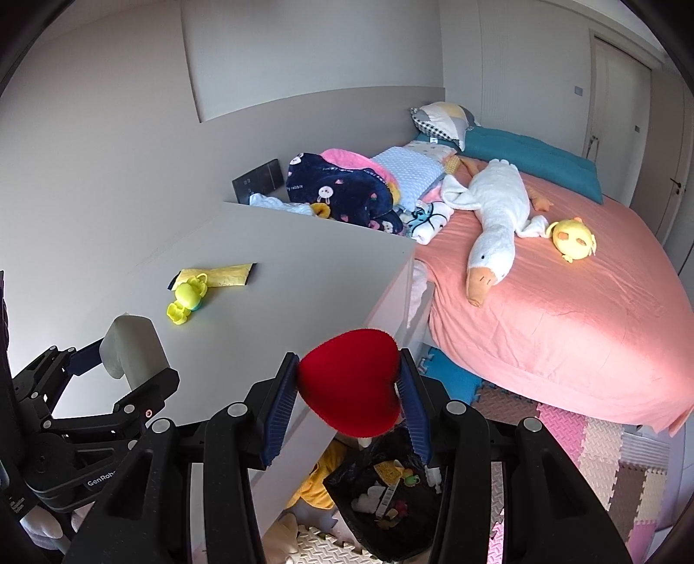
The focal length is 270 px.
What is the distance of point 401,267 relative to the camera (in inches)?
14.39

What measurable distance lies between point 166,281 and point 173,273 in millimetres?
20

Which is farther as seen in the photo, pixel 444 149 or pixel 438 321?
pixel 444 149

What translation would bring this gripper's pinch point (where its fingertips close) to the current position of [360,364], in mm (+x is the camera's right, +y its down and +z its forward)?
(4, -7, -24)

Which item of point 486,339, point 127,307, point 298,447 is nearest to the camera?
point 298,447

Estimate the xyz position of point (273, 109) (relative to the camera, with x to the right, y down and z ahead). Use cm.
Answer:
(-21.3, -52.2, 61.3)

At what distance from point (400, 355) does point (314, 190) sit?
2.051 ft

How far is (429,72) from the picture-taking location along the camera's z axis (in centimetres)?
154.9

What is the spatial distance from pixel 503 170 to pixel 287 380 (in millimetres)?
1216

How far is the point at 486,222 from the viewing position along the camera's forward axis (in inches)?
31.65

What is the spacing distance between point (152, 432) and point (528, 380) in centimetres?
105.8

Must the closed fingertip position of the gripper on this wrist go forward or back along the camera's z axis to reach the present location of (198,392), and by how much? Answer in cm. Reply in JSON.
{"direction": "forward", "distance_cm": 11.5}

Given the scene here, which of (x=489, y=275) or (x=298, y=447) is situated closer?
(x=298, y=447)

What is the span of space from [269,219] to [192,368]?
0.325 m

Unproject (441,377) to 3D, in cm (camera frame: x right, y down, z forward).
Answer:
(38.0, 35.0, 100.2)

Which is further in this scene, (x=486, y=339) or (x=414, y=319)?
(x=486, y=339)

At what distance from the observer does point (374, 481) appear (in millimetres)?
705

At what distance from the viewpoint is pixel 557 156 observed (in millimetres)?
1197

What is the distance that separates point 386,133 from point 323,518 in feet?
5.699

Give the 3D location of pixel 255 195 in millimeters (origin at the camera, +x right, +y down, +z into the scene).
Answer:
(-255, -264, 668)

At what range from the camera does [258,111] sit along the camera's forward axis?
574mm

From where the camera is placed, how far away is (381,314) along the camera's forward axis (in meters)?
0.347

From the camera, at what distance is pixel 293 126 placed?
705mm

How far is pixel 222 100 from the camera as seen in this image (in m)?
0.469

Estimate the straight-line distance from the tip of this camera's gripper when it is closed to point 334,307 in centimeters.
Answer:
19.1

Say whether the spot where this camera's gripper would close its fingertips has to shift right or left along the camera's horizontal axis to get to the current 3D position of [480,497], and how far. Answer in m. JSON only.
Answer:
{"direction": "right", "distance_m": 0.028}

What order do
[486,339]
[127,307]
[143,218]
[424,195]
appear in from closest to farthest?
[127,307], [143,218], [486,339], [424,195]
